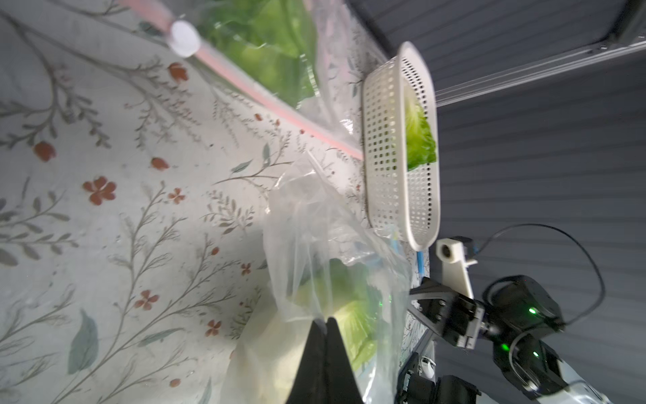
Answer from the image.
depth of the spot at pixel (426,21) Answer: Approximately 492 mm
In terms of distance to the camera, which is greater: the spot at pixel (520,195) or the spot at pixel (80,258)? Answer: The spot at pixel (520,195)
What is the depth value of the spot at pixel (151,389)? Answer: Approximately 168 mm
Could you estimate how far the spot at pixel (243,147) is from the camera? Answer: Approximately 234 mm
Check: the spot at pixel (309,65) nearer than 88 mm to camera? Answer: No
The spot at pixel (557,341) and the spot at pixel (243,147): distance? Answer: Approximately 894 mm
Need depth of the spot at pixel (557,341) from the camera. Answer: Approximately 603 mm
